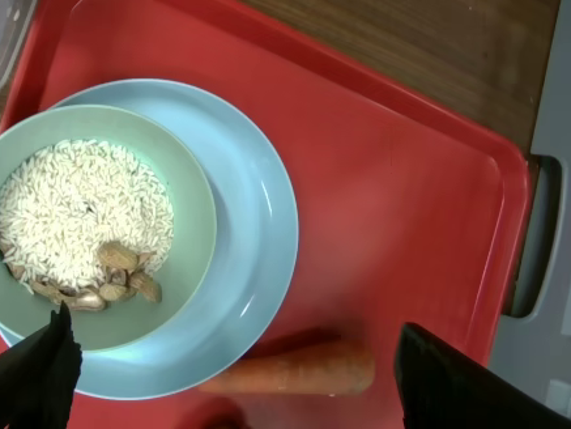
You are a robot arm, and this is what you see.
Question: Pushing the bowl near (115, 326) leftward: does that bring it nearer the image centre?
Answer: no

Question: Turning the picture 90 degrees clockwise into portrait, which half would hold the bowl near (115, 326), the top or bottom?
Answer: top

